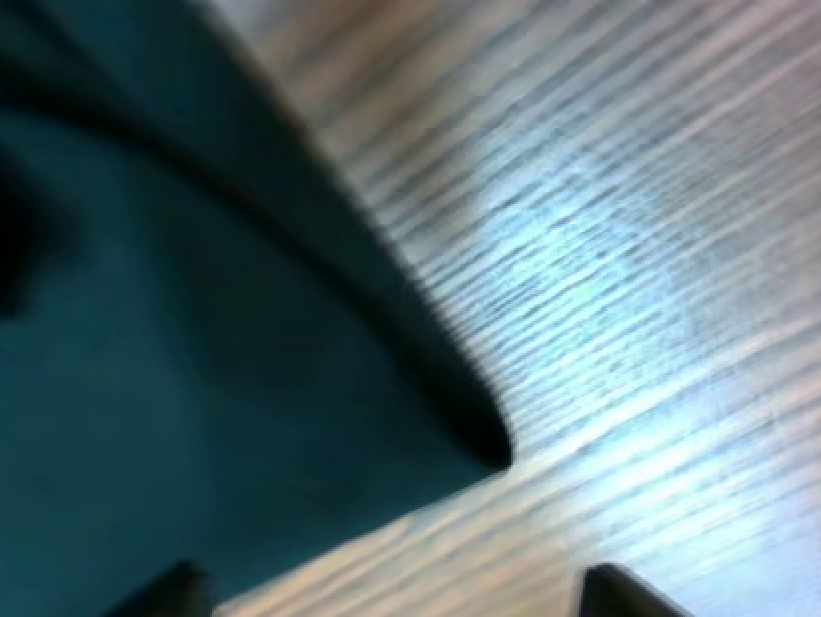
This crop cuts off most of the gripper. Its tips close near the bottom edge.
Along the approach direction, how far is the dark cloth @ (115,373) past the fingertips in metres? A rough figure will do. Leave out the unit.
0.04

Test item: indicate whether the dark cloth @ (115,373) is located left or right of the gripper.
left

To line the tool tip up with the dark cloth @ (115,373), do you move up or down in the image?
up

